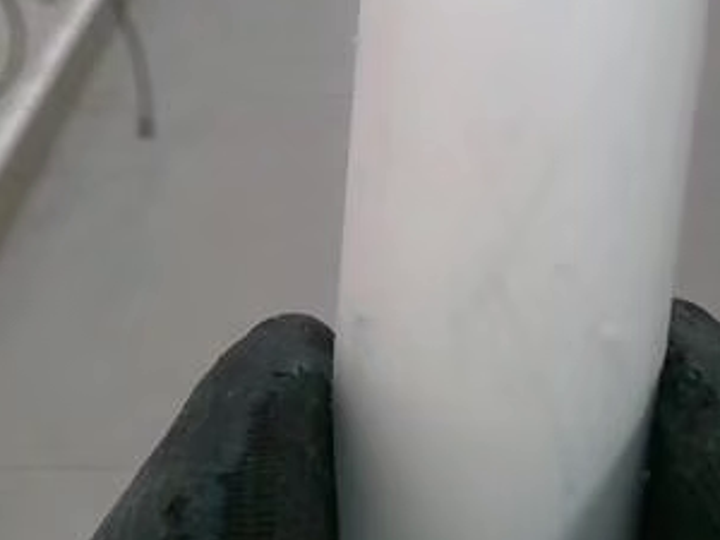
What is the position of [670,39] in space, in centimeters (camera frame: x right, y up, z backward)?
(2.3, 1.7, -7.2)

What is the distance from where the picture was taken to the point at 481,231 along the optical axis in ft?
0.233

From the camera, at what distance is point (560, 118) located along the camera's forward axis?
0.069 meters

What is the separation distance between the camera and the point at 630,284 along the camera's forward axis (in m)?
0.072

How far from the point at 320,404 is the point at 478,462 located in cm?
1.5

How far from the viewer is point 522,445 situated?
2.86 inches

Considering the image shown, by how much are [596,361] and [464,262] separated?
12 millimetres

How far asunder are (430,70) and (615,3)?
0.014 metres

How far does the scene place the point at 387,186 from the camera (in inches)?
2.95

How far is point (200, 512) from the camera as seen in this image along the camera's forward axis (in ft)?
0.223

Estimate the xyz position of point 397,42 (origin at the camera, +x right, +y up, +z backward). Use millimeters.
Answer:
(3, 17, -74)

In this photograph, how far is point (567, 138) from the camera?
0.070 m

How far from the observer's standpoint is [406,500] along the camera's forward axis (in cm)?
7.6

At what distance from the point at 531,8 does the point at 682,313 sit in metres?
0.032

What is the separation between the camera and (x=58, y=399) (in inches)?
33.78

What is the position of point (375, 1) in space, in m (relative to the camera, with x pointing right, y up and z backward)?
(0.001, 0.021, -0.076)
